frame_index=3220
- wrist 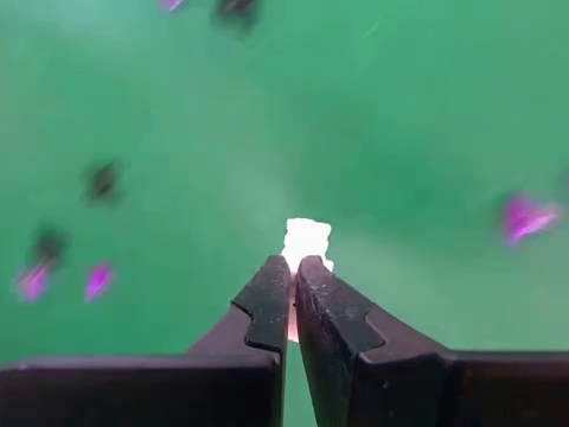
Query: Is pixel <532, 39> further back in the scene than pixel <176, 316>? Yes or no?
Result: no
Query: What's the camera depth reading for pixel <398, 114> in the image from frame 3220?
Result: 0.198 meters
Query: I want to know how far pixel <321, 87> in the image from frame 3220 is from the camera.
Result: 0.206 meters
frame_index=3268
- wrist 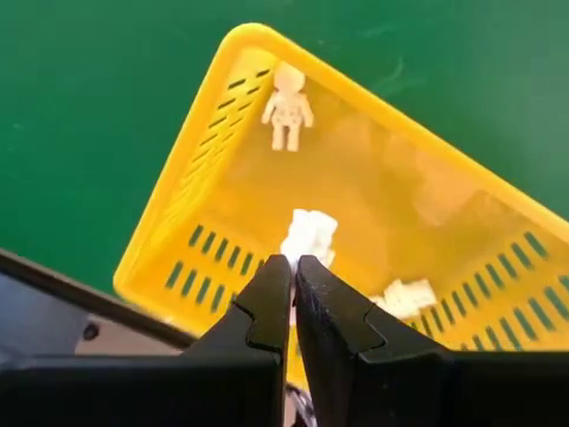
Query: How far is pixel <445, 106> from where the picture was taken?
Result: 0.151 meters
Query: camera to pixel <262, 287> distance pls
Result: 0.083 meters
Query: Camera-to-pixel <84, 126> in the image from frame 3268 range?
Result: 0.172 meters
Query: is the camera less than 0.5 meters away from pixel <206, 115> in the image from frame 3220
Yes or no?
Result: yes
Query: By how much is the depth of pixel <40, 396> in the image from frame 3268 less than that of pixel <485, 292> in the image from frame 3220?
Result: 0.166 meters
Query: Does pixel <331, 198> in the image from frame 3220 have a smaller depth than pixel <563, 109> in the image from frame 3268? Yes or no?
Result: no
